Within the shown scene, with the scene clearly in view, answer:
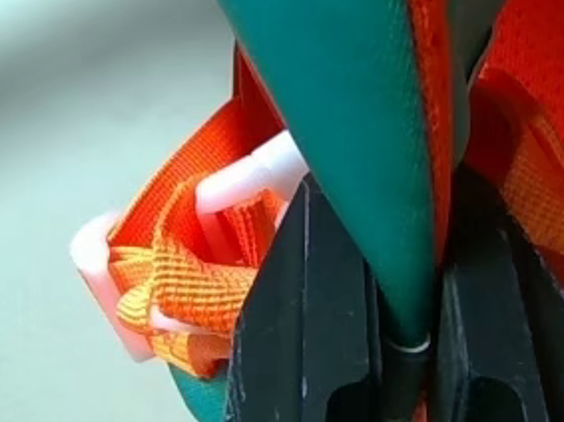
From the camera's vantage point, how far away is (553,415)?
0.08 metres

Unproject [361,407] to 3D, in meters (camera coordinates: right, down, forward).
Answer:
(0.008, 0.020, 0.083)

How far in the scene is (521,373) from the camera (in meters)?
0.08

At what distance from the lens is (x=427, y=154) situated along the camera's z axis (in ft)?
0.28

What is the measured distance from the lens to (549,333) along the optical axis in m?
0.09

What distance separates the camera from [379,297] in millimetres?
96

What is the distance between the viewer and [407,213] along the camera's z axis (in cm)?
8.9

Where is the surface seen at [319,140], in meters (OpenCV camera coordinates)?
(0.004, -0.008, 0.088)

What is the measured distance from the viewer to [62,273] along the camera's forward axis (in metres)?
0.28

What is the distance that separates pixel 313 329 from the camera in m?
0.09

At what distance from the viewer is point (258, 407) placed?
0.261 feet

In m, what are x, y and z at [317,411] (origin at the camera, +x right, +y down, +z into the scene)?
(0.004, 0.019, 0.078)

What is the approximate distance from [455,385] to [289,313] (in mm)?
20
